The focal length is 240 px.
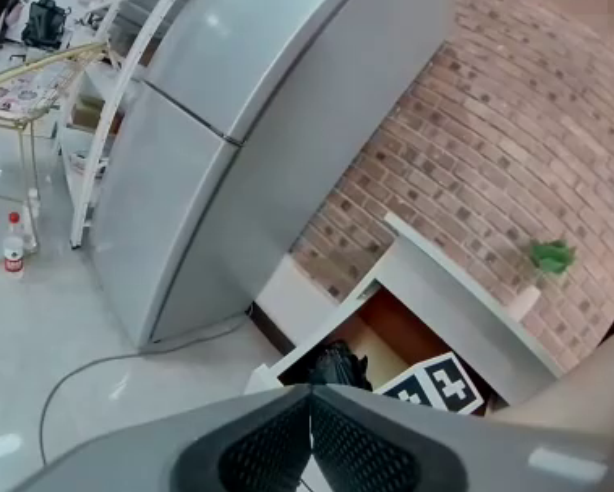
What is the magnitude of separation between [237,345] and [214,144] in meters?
0.773

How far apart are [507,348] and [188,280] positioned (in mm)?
694

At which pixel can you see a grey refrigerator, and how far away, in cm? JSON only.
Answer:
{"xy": [261, 67], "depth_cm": 38.8}

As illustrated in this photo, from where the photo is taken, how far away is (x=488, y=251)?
71.8cm

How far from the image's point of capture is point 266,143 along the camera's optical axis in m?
0.509

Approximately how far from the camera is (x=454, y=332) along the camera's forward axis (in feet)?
1.000

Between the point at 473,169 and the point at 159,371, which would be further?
the point at 473,169

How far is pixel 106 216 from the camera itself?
0.673 metres

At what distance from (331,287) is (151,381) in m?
0.720

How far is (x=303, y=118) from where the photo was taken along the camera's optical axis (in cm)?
53.8

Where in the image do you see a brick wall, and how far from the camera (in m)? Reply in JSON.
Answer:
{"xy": [472, 131], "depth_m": 0.735}

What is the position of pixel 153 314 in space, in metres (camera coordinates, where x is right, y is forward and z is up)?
(-0.419, 0.587, -0.182)

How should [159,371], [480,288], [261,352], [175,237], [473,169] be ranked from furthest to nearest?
[261,352] > [473,169] > [159,371] > [175,237] > [480,288]

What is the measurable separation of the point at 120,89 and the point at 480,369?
1.104 meters

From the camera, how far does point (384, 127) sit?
2.877 feet

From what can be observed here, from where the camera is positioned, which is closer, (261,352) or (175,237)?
(175,237)

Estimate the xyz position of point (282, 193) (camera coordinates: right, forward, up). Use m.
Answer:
(-0.069, 0.690, 0.150)

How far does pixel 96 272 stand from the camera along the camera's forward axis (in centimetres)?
73.4

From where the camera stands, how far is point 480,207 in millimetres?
730
